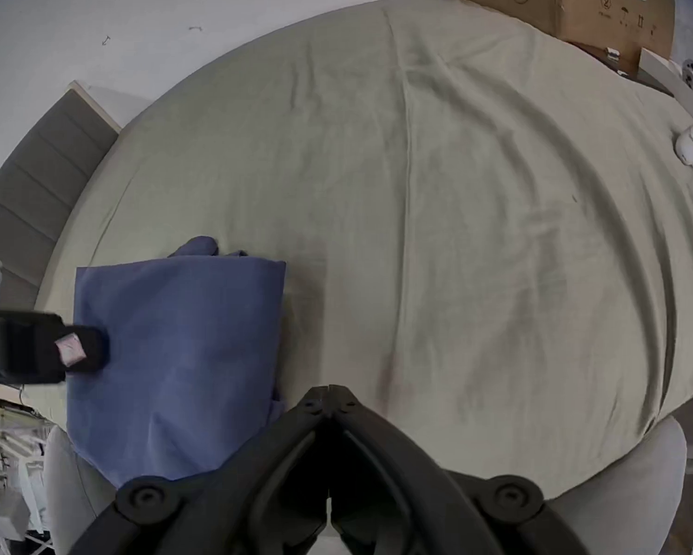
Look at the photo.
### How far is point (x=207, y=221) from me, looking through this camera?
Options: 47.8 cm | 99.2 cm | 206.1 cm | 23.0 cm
23.0 cm

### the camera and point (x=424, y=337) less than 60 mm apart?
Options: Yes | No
No

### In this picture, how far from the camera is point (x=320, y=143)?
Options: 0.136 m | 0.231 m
0.231 m

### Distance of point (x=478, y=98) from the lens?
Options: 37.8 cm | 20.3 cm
20.3 cm

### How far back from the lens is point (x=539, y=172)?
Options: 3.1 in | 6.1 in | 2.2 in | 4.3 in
6.1 in

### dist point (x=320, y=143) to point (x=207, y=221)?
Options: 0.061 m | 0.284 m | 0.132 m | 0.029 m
0.132 m

